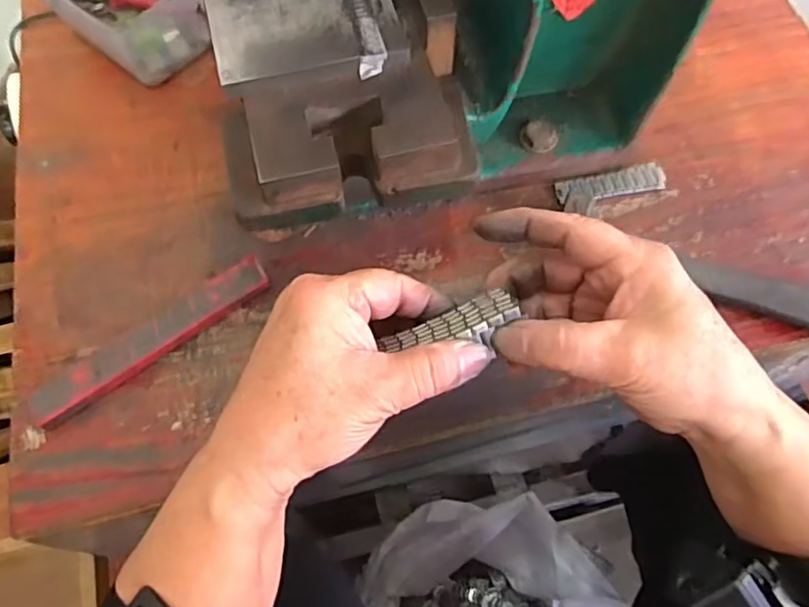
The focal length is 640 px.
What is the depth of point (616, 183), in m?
0.427
